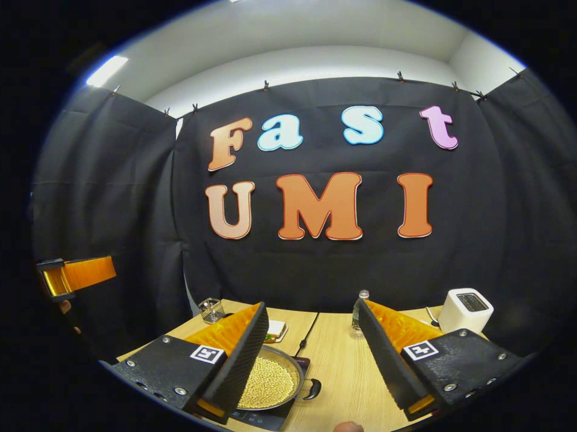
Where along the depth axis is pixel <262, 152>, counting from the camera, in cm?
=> 87.0cm, roughly.
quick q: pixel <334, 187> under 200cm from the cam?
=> Yep
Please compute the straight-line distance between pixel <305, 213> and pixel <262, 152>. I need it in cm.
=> About 38.9cm.
